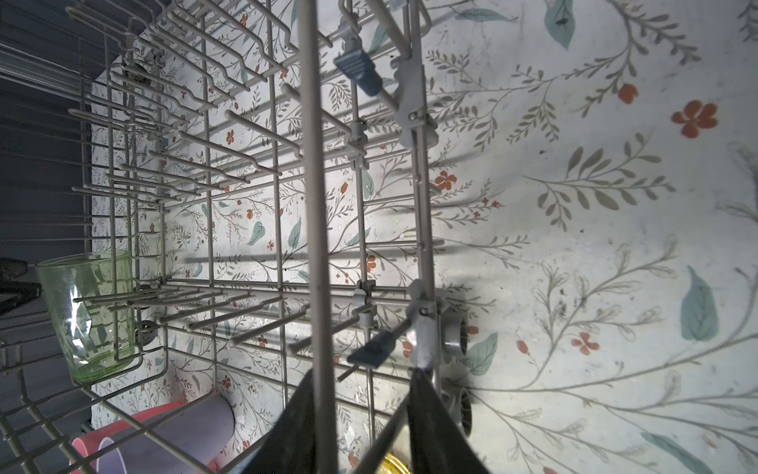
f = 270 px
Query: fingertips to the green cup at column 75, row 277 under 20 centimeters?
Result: no
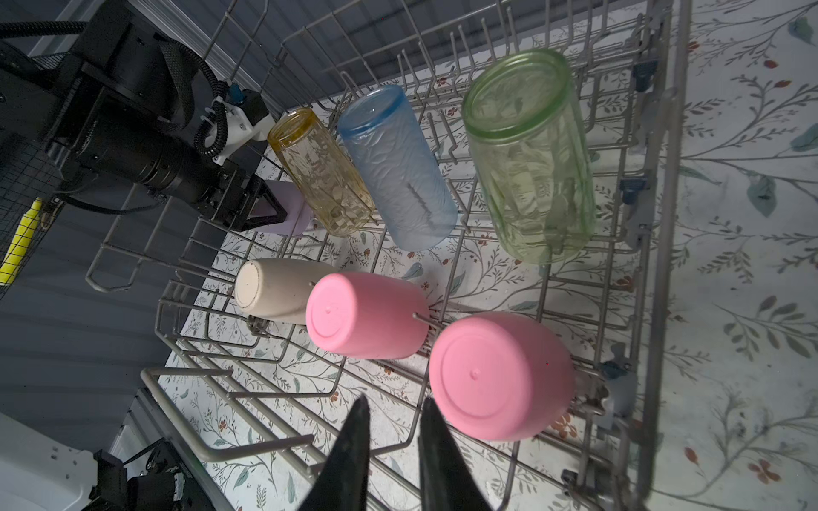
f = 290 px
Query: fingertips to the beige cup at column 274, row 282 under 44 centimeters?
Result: yes
